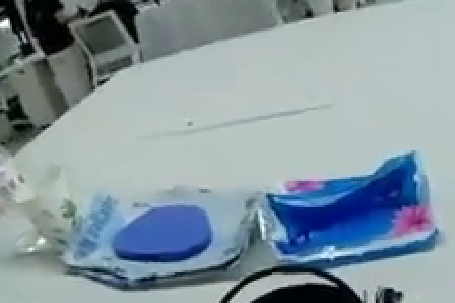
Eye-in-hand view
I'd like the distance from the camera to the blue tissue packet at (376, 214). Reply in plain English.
Seen from the camera, the blue tissue packet at (376, 214) lies at a depth of 33.9 cm.

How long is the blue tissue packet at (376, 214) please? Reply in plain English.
The longest visible dimension of the blue tissue packet at (376, 214) is 13.4 cm.

